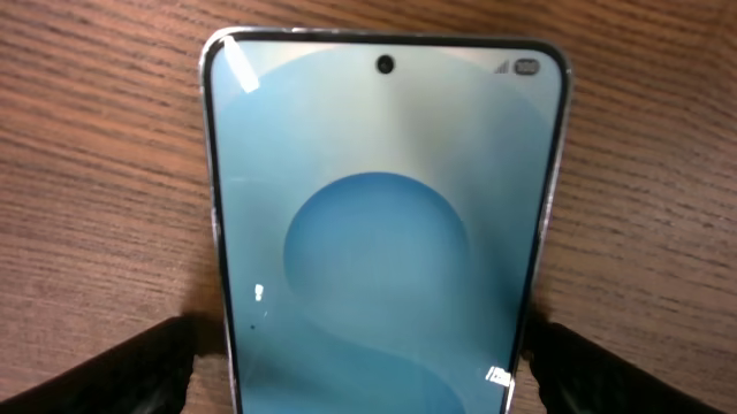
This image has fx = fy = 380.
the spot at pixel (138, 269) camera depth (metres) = 0.092
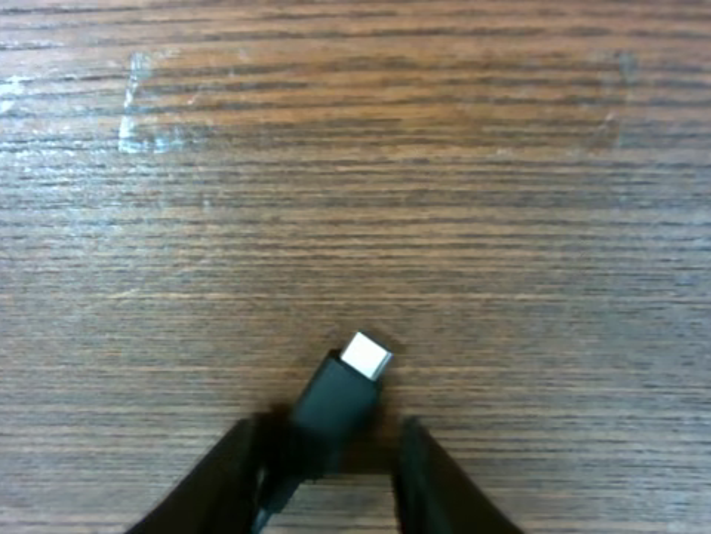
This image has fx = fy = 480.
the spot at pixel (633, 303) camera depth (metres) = 0.094
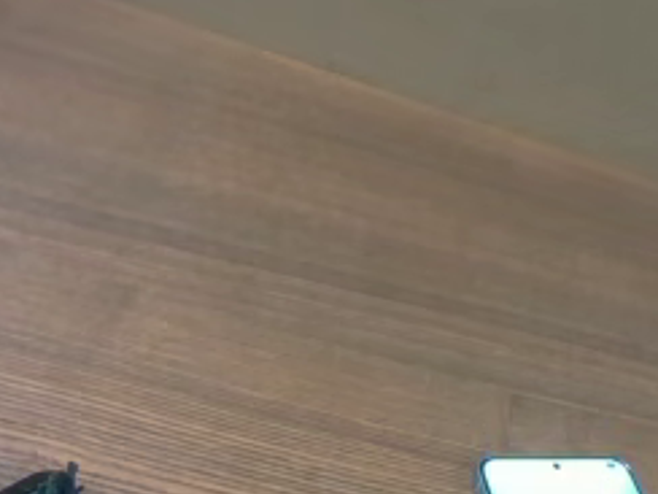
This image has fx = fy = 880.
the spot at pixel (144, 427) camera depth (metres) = 0.323
